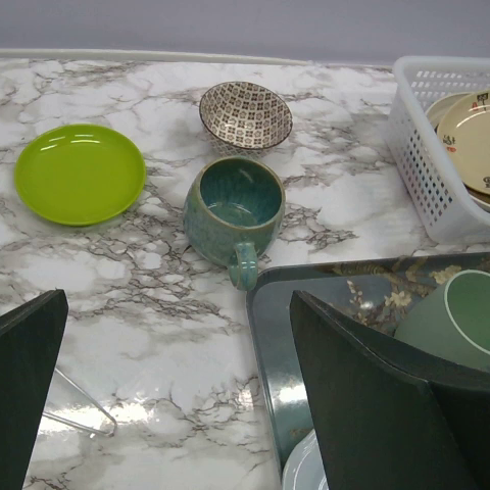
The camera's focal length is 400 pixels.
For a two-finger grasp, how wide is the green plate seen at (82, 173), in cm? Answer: I'd estimate 15.0 centimetres.
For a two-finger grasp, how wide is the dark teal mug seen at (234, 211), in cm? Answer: I'd estimate 9.6 centimetres.
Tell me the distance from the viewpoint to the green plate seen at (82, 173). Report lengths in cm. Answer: Estimated at 48.5 centimetres.
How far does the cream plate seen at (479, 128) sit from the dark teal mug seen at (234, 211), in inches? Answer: About 13.6 inches, straight-line.
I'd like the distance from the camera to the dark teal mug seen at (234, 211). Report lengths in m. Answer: Looks like 0.473 metres.
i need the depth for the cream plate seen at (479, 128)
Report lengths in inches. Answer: About 20.3 inches from the camera.
